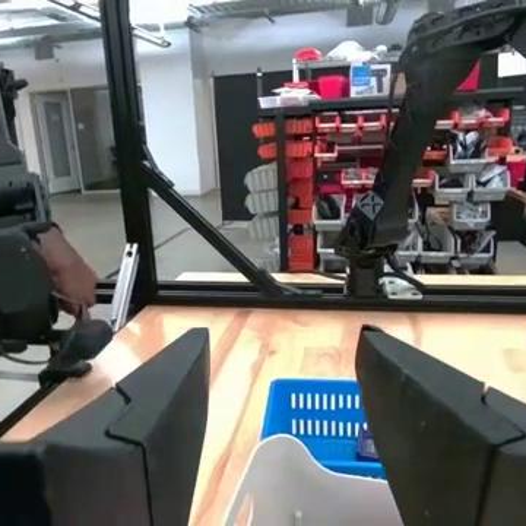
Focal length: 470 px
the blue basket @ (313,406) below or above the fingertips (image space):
Below
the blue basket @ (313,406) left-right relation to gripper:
Right
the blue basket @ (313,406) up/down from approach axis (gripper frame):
Down by 20.6 centimeters
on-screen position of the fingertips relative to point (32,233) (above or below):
Below
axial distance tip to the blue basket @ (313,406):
24.8 centimeters
